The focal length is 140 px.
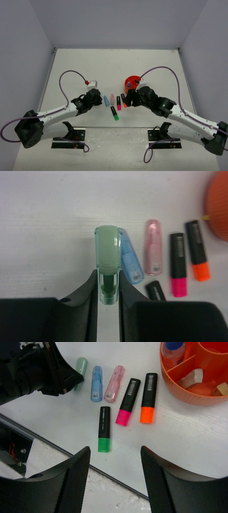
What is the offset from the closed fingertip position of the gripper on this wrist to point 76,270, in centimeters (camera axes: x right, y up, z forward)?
(-4.7, 0.7, 4.2)

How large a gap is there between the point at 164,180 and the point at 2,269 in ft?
0.849

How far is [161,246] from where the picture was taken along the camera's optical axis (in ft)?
0.706

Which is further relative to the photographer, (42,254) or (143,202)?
(143,202)

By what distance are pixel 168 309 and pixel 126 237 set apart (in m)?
0.172

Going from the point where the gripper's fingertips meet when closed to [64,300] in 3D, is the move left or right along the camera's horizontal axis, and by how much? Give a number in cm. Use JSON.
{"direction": "left", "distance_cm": 2.0}

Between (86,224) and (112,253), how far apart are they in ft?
0.253

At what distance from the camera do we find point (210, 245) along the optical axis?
25.5 centimetres

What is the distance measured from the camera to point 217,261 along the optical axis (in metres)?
0.263

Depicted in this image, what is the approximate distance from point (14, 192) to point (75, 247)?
94mm

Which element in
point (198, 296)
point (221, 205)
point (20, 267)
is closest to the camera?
point (20, 267)

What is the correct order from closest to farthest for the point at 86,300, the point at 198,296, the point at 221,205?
1. the point at 86,300
2. the point at 221,205
3. the point at 198,296

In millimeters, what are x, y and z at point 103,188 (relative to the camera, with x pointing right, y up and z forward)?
(-18, 96, 192)

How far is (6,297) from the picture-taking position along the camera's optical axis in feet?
0.557

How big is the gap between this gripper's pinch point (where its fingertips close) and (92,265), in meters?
0.056

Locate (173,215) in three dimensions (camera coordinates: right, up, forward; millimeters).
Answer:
(93, 70, 227)

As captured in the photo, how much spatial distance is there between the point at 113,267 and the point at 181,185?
0.628ft

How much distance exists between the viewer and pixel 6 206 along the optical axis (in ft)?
0.532

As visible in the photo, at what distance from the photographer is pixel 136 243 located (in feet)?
0.699

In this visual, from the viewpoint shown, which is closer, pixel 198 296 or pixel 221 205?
pixel 221 205

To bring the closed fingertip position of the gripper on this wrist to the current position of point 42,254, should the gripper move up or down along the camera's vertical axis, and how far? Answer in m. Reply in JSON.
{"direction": "up", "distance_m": 0.028}

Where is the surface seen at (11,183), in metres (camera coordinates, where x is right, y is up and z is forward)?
(-0.123, 0.087, 0.162)

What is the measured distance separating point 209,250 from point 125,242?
17.1 centimetres

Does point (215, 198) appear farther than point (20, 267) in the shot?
Yes

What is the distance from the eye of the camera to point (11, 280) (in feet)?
0.557

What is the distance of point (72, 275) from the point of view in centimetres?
19.0

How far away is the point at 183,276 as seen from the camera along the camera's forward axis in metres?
0.225
